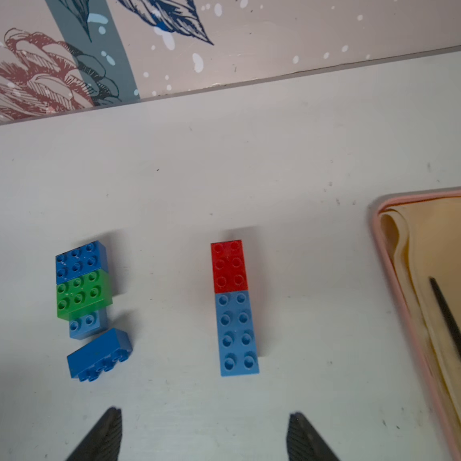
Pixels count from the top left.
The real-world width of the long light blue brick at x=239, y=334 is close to 30 millimeters.
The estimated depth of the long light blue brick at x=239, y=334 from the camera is 230 millimeters.
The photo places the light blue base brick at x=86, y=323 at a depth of 267 millimeters.
